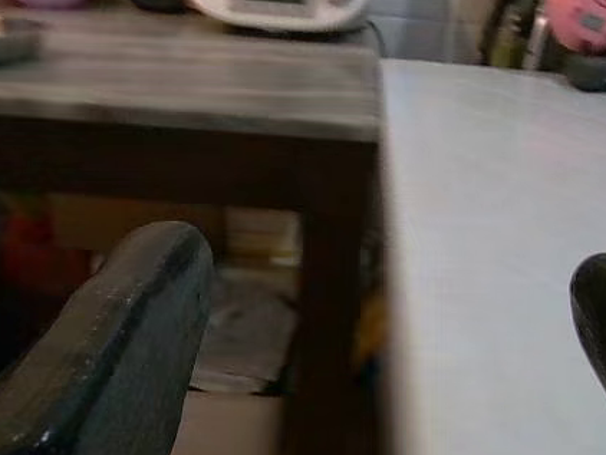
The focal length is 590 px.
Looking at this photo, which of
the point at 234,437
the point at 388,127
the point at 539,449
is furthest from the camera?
the point at 234,437

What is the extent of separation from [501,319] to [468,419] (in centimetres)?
5.9

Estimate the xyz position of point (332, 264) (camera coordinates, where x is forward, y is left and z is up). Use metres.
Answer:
(0.549, -0.028, -0.035)

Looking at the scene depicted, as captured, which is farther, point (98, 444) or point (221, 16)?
point (221, 16)

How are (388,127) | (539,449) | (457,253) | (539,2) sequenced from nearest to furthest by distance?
1. (539,449)
2. (457,253)
3. (388,127)
4. (539,2)

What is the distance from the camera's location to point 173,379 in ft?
0.282

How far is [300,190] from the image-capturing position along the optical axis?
1.663 ft

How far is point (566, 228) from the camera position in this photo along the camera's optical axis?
0.956 feet

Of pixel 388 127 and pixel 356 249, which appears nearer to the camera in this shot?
pixel 388 127

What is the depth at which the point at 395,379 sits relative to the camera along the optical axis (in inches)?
7.35

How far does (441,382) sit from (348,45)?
0.692 metres

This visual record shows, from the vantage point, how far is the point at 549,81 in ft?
2.241

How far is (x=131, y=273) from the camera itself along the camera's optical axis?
0.264ft

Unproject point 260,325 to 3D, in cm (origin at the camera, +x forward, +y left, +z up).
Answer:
(96.4, 6.7, -15.9)

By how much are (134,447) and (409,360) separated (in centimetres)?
13.1

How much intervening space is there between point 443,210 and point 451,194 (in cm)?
2.7

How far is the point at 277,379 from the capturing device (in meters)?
0.899

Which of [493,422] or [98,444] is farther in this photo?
[493,422]

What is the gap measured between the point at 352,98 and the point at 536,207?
25.2 centimetres

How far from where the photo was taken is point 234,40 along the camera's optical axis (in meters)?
0.776

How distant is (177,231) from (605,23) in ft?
2.407

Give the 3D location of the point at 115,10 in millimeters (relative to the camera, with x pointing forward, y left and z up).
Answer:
(984, 303, 354)

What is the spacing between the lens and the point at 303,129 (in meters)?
0.469
